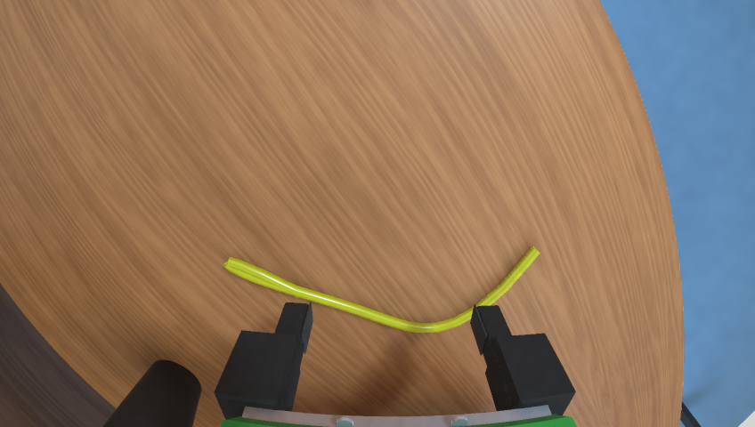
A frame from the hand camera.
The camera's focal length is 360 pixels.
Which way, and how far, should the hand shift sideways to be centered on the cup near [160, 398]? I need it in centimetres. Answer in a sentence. With respect to the gripper tips, the lateral displacement of the cup near [160, 398] is 16.0 centimetres left.
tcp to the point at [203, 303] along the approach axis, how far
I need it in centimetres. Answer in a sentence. In the pointing direction, the distance still to close between the jaws and the point at [203, 303] is 4.8 centimetres.
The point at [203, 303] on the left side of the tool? yes
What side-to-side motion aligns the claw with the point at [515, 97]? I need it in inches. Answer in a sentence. To be in line with the point at [515, 97], the fingertips should slide 2.6 inches right.
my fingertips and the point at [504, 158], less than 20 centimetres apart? yes
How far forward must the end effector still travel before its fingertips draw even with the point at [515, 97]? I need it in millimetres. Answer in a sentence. Measured along the approach axis, the fingertips are short of the point at [515, 97] by 59 millimetres.
